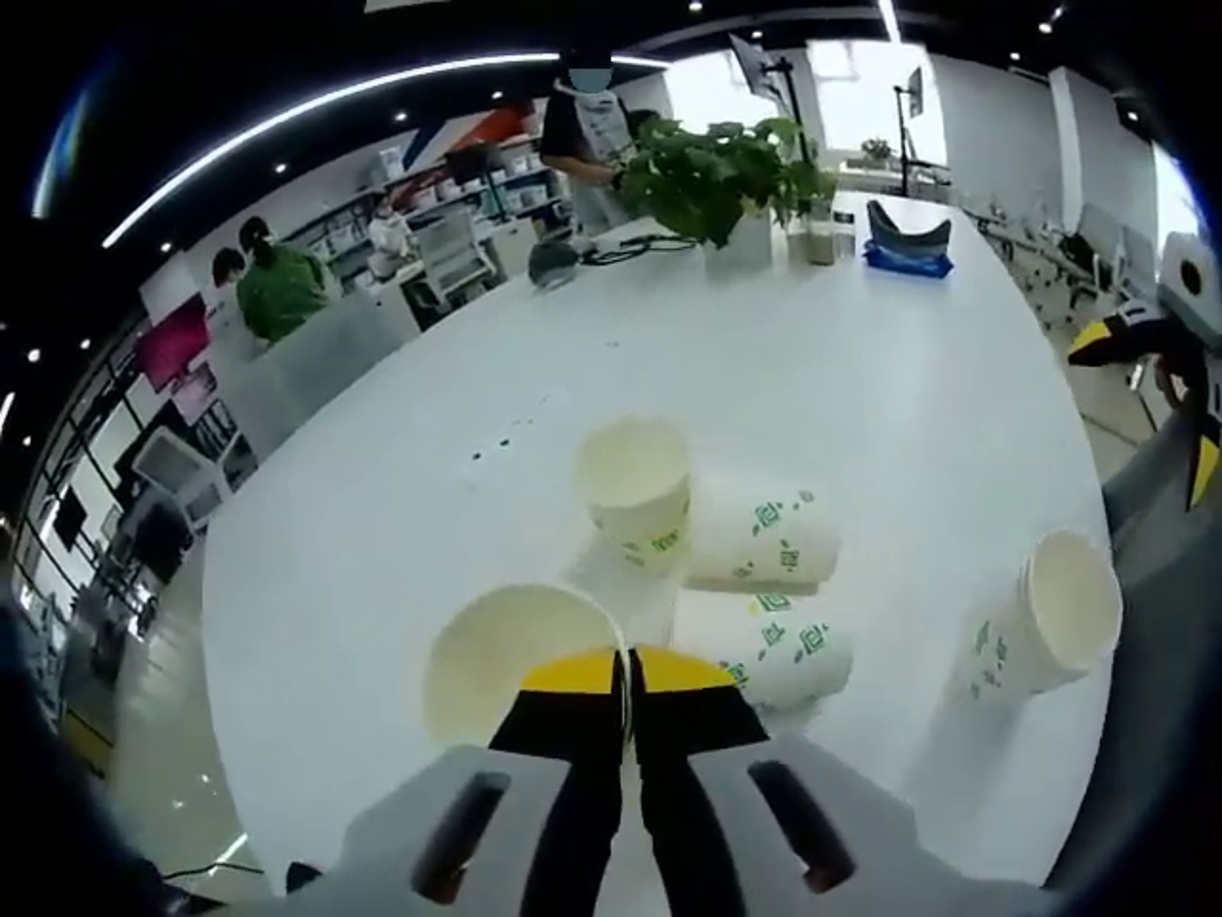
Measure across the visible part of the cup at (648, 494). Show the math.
Real span ≈ 5.8 cm
Opposite edges: (579, 494), (688, 494)
Apparent span = 688 - 579 = 109 px
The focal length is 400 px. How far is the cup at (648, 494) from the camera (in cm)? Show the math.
Distance = focal length * real span / apparent span = 400 * 5.8 / 109 = 21.3 cm
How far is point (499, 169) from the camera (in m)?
3.164
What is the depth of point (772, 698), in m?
0.145
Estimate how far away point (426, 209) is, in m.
4.052
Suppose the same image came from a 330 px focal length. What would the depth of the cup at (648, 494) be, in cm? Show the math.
Distance = focal length * real span / apparent span = 330 * 5.8 / 109 = 17.6 cm
